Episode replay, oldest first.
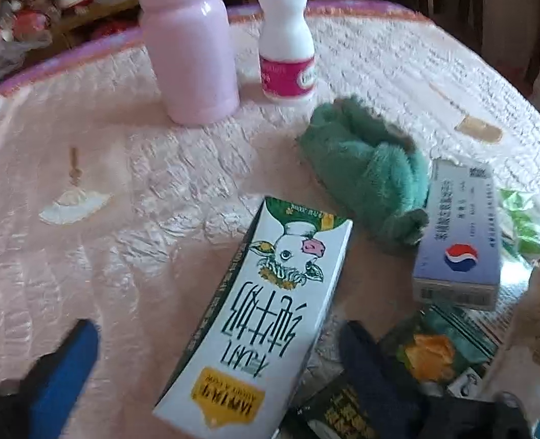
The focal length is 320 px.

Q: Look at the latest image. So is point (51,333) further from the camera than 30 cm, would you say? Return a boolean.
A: False
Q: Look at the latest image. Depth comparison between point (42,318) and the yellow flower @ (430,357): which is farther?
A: Point (42,318).
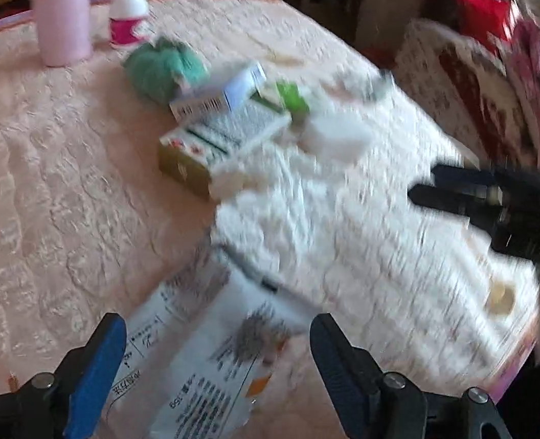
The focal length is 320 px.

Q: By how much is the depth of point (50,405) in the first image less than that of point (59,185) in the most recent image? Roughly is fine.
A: 13 cm.
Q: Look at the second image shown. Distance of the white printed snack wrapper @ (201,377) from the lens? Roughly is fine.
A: About 13 cm.
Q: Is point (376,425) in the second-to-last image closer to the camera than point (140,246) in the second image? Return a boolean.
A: True
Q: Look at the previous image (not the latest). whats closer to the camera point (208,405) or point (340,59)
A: Point (208,405).
